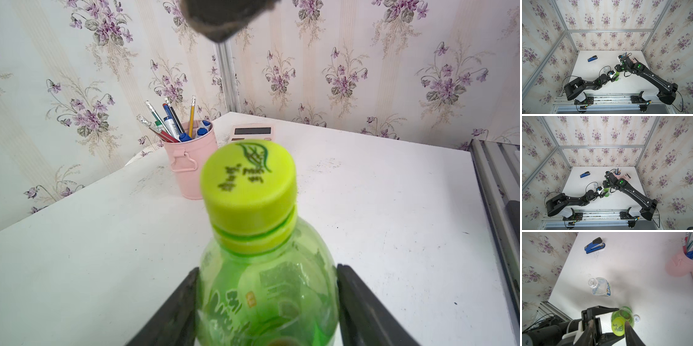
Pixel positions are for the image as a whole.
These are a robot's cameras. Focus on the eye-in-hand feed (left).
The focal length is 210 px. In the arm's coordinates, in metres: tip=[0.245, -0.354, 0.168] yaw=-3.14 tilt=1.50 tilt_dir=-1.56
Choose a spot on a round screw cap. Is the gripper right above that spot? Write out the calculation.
Round screw cap: at (248, 182)
Going straight down, the gripper lands at: (273, 276)
Gap right in the picture ≈ -0.004 m
Gap up in the picture ≈ -0.006 m (as if seen from straight overhead; perspective puts the point's pixel above the landing spot)
Picture right, in the arm's axes = (cos(yaw), sin(yaw)) = (cos(-3.14), sin(-3.14)) = (-1.000, -0.002)
Picture up, in the arm's axes = (-sin(yaw), cos(yaw)) = (0.002, -1.000)
Move = gap right × picture right + gap up × picture up = -0.004 × (-1.000, -0.002) + (-0.006) × (0.002, -1.000) = (0.004, 0.006) m
Target = tip + move = (0.245, -0.354) + (0.004, 0.006) = (0.249, -0.348) m
Distance to move = √(0.004² + 0.006²) = 0.007 m
Lined up (within 0.02 m)? 0.007 < 0.02, so yes
